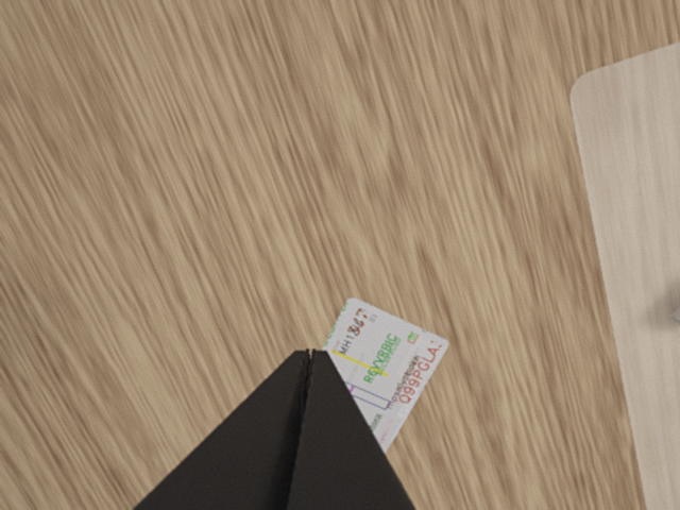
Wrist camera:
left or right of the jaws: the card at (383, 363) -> right
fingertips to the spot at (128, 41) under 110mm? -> No.
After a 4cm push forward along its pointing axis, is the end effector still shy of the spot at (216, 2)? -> Yes.
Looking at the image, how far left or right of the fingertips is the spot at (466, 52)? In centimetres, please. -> right: 6.1
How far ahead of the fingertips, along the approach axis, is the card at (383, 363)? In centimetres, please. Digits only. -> 7.7
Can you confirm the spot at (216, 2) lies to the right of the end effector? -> No.
